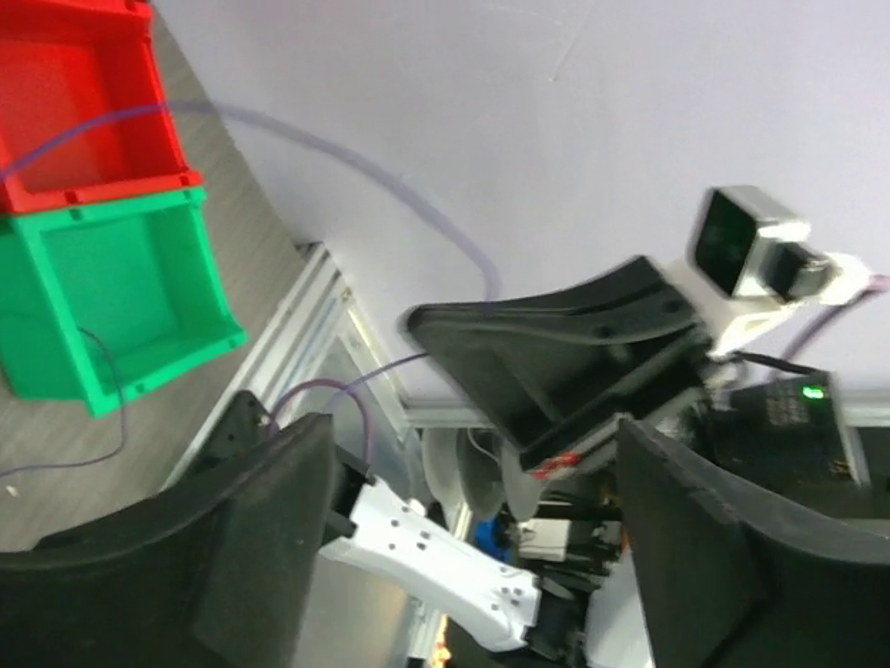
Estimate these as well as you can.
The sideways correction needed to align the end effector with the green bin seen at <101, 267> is 27.8 cm left.
